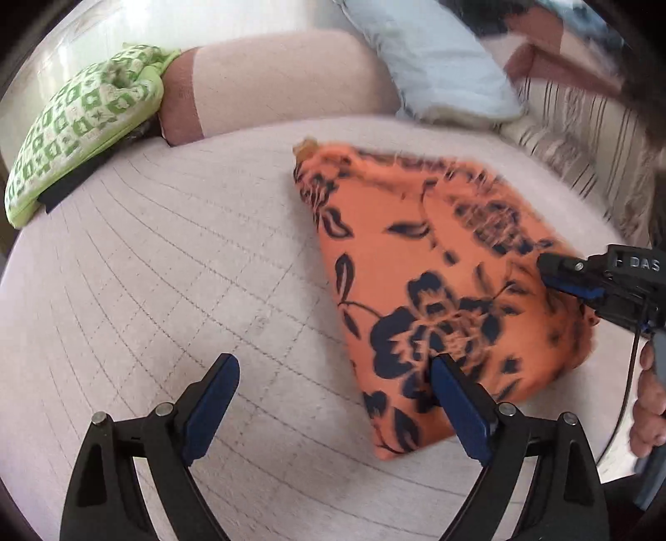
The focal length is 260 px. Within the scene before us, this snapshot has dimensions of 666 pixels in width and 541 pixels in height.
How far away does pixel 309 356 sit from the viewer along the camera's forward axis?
20.3 cm

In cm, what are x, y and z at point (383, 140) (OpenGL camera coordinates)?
(10.6, 29.4, -45.6)

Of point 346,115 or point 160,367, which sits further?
point 346,115

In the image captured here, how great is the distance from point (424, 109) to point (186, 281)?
0.602m

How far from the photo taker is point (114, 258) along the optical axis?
0.901 ft

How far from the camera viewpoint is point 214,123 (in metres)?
0.493

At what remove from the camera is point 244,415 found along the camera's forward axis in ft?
0.584

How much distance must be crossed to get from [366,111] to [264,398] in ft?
2.218

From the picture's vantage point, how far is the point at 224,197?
1.059ft

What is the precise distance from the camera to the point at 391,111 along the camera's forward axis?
0.562m

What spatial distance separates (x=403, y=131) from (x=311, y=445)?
0.603 m

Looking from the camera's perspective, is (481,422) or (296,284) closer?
(481,422)

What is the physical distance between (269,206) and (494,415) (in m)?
0.309

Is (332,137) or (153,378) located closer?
(153,378)

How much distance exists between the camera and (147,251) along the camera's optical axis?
0.276 meters

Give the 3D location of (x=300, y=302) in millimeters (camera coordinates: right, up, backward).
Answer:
(-29, -17, -228)

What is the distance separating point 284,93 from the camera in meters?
0.485
